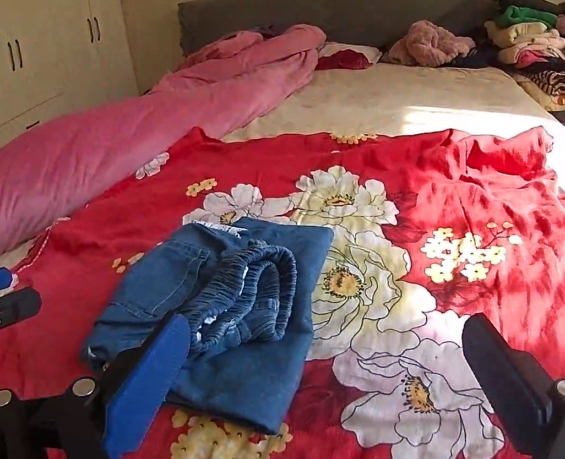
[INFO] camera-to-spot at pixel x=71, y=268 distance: 0.444 metres
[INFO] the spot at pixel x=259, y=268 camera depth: 0.292 metres
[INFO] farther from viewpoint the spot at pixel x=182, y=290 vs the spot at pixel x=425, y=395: the spot at pixel x=182, y=290
